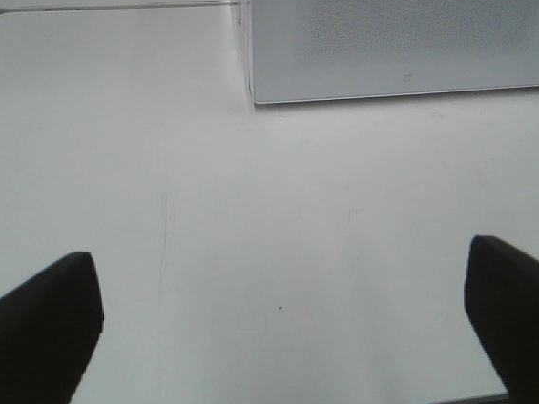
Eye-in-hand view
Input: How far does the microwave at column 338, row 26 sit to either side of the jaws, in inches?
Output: 2.2 inches to the right, approximately.
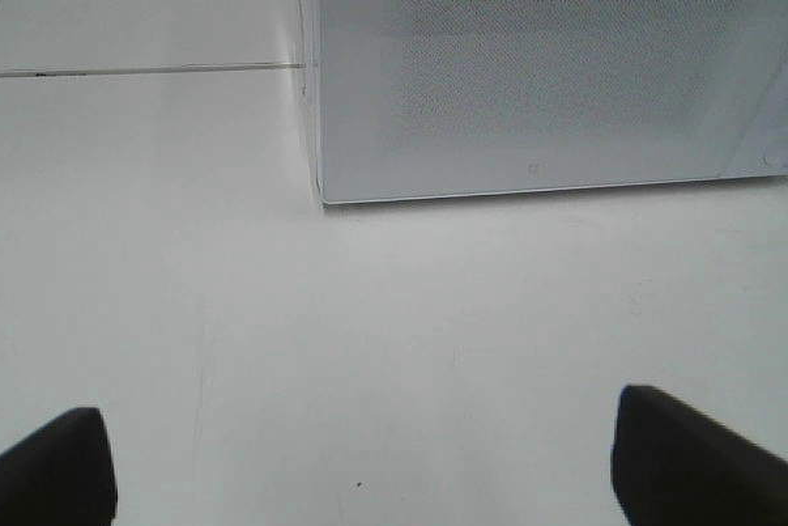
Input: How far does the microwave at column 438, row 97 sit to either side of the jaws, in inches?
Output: 2.2 inches to the right, approximately.
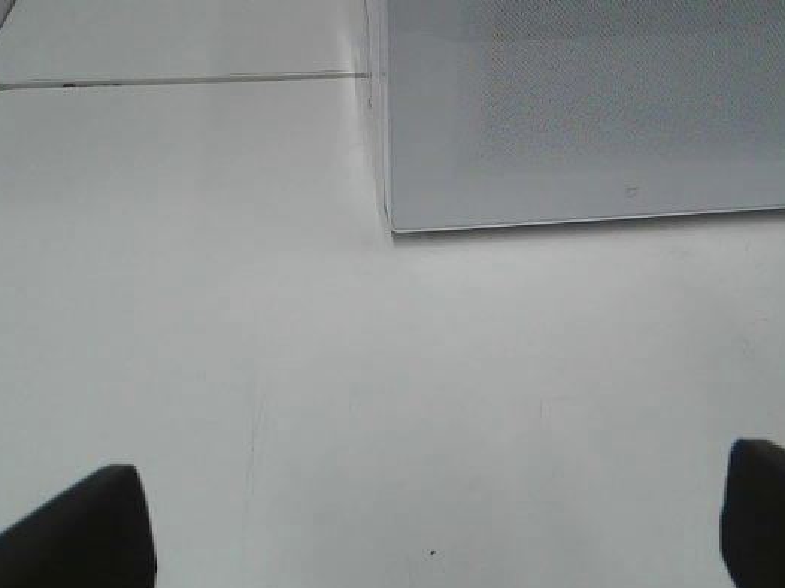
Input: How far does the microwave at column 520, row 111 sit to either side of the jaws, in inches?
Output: 2.2 inches to the right, approximately.
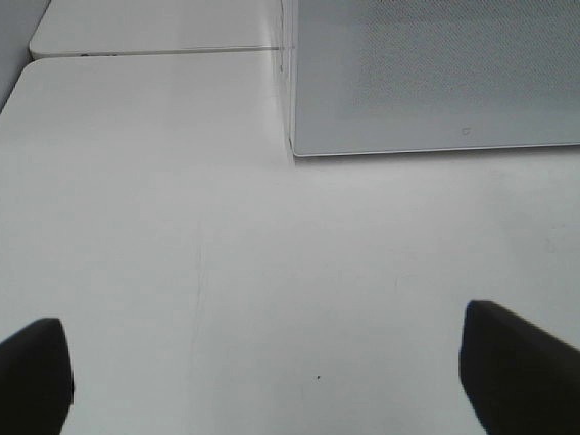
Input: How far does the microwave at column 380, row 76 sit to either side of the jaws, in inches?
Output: 4.2 inches to the right, approximately.
